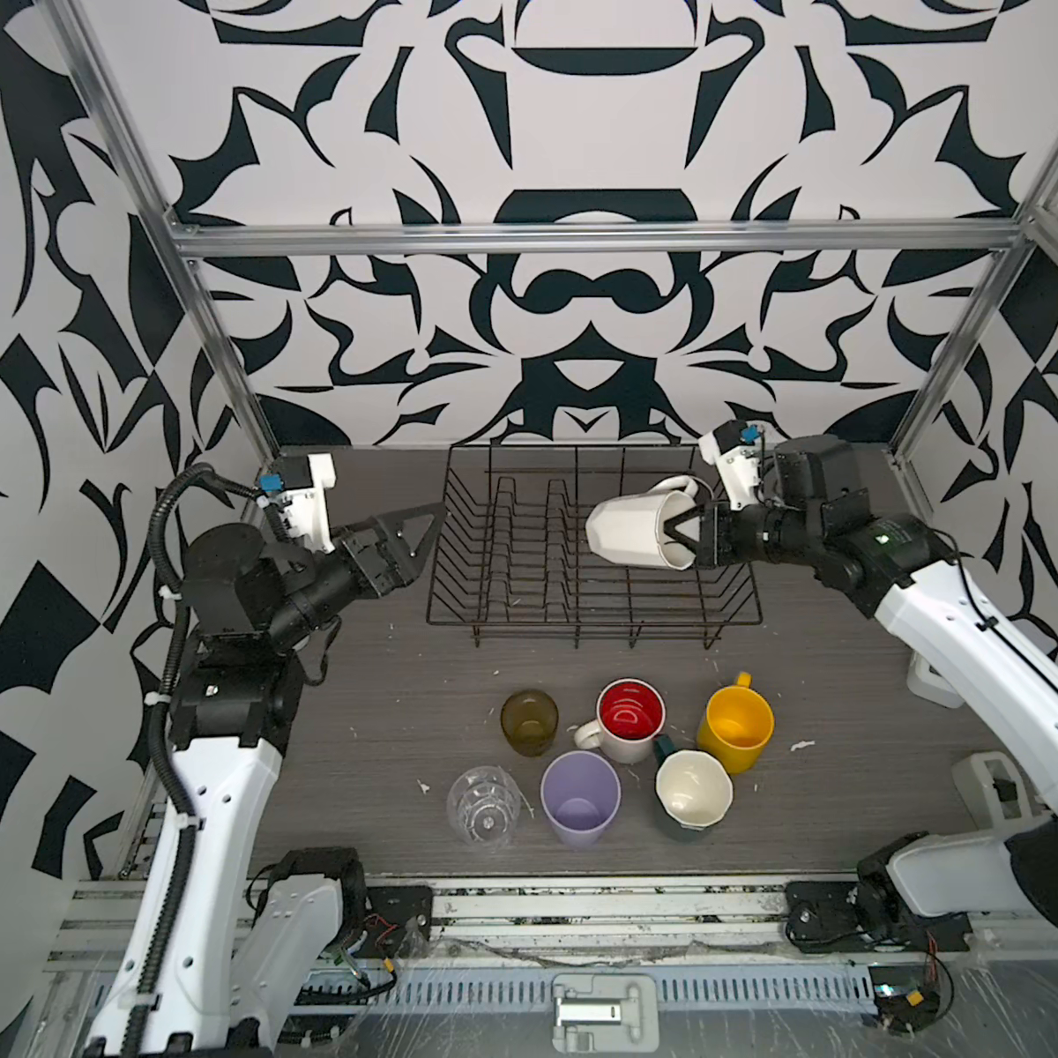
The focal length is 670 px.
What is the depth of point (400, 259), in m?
0.995
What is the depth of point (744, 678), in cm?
86.0
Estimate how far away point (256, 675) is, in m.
0.507
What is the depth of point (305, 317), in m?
1.071
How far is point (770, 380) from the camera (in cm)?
117.7
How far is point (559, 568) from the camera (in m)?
0.999
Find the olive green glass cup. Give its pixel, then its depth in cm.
(529, 720), 89.2 cm
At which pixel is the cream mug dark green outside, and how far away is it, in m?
(694, 791), 0.842 m
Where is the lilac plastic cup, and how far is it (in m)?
(581, 790), 0.733 m
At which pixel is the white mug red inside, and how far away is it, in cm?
(631, 711), 89.7 cm
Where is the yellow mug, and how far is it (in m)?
(737, 720), 0.882 m
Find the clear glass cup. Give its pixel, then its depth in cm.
(483, 802), 83.6 cm
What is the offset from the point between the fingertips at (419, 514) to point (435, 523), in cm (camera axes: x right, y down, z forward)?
2.6, 0.8, -4.9
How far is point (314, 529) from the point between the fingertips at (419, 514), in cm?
11.1
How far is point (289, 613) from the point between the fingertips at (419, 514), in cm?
16.4
